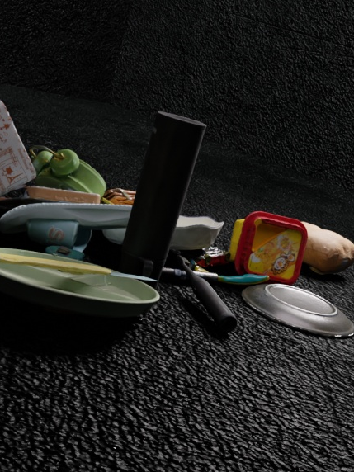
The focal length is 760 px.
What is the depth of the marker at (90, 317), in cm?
88.9
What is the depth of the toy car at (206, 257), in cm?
125.6
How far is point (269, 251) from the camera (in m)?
1.236
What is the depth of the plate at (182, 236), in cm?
125.2
